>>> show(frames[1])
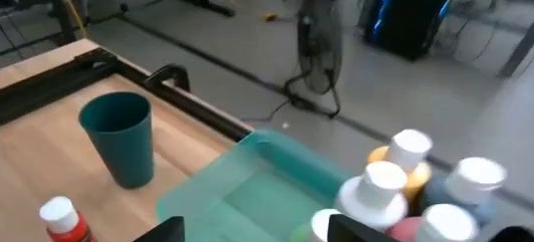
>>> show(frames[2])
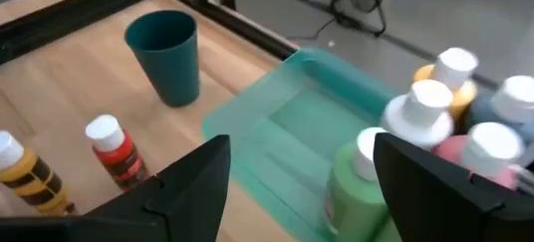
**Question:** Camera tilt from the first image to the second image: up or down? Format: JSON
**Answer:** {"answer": "down"}

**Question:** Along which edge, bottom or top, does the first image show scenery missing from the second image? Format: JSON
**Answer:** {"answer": "top"}

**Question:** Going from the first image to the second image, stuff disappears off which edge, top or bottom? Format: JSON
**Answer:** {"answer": "top"}

